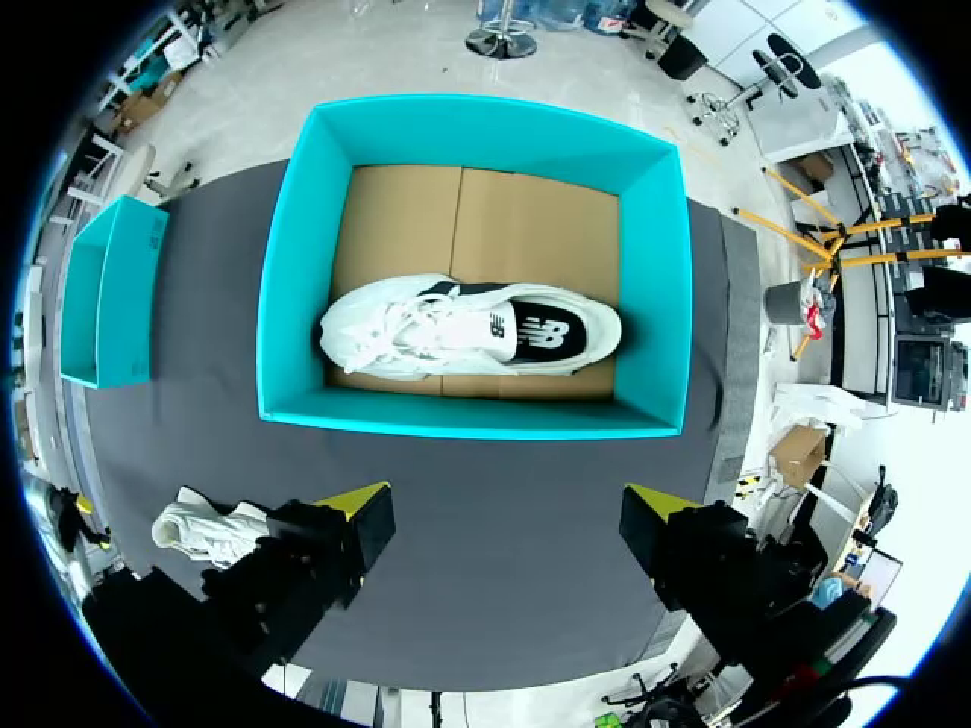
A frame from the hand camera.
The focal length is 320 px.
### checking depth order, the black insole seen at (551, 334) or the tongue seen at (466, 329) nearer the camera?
The tongue

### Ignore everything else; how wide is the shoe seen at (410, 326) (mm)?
Approx. 79 mm

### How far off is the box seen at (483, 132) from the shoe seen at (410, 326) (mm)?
Approx. 215 mm

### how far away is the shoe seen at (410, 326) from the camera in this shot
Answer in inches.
Approx. 10.5 in

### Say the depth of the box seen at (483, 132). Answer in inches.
Approx. 10.2 in

